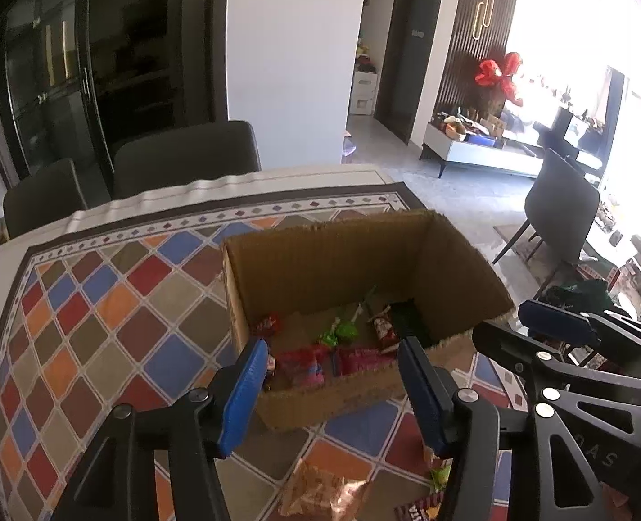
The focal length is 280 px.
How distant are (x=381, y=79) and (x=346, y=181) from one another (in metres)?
3.115

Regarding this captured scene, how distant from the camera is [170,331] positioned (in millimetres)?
326

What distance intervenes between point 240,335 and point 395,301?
24.3 cm

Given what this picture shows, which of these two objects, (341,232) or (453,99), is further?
(453,99)

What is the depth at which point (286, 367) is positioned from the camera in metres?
0.284

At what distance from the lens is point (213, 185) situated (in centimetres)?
56.7

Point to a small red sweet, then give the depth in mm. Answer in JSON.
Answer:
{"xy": [266, 324], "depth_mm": 318}

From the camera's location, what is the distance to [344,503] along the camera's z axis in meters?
0.178

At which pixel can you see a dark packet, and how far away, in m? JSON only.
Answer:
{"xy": [407, 319], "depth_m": 0.346}

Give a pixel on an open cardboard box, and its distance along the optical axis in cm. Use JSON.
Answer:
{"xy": [349, 253], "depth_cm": 29.5}

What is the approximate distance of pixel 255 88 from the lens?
1.068m

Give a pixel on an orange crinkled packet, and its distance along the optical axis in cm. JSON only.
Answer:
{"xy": [319, 490], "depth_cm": 18.9}

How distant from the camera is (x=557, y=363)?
72 millimetres

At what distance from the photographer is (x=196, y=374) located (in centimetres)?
29.1

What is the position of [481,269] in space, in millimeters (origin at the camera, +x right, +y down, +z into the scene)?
(159, 8, 242)

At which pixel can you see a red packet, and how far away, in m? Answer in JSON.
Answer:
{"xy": [300, 365], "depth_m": 0.281}

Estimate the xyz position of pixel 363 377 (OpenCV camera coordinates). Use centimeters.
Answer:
(2.6, 7.3, 16.0)

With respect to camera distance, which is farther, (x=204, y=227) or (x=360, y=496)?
(x=204, y=227)

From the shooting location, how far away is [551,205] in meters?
0.947

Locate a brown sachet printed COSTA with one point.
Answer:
(419, 517)

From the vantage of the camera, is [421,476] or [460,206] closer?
[421,476]

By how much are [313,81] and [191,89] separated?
0.633 metres

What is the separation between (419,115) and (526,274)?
1.800 metres
